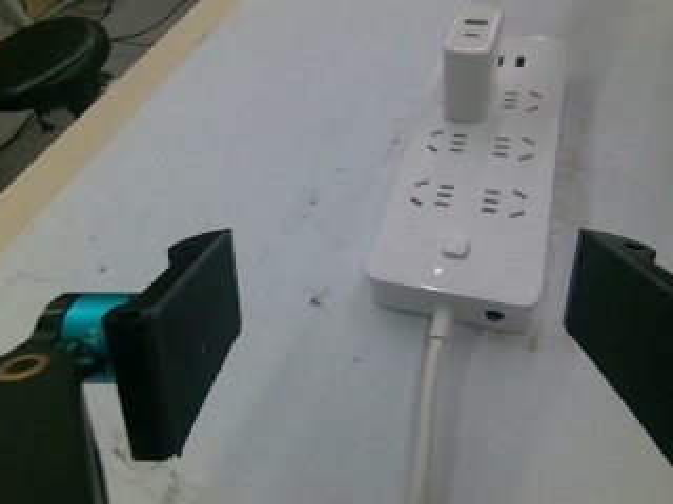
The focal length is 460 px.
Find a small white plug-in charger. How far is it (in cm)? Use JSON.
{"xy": [472, 49], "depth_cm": 24.9}
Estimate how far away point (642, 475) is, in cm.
18.8
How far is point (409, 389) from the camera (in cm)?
22.5
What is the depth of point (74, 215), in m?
0.34
